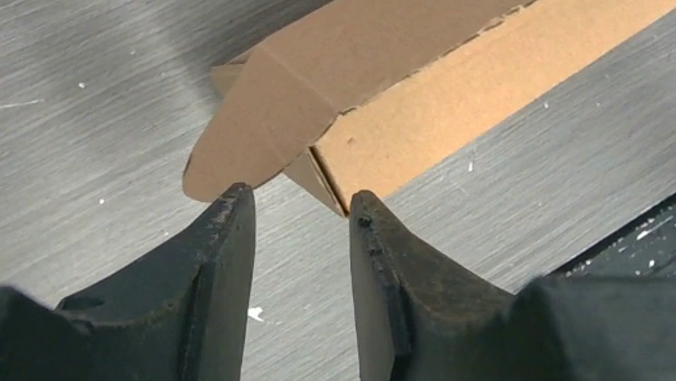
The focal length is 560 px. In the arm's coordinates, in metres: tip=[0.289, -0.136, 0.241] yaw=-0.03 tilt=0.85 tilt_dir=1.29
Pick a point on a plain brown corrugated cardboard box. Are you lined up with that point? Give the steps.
Plain brown corrugated cardboard box: at (371, 86)
Where the gripper would land if lowered vertically: (210, 135)
Error right in the picture ≈ 0.019 m
Error up in the picture ≈ 0.030 m
Picture right, in the arm's axes = (cos(yaw), sin(yaw)) = (cos(-0.03), sin(-0.03)) = (1.000, -0.030)
Picture up, in the arm's axes = (-sin(yaw), cos(yaw)) = (0.030, 1.000)
Move = error right × picture right + error up × picture up = 0.019 × (1.000, -0.030) + 0.030 × (0.030, 1.000) = (0.020, 0.029) m
Target = tip + move = (0.289, -0.136) + (0.020, 0.029) = (0.309, -0.107) m
Length of the move = √(0.020² + 0.029²) = 0.035 m
Lined up (within 0.02 m)? 0.035 ≥ 0.02, so no
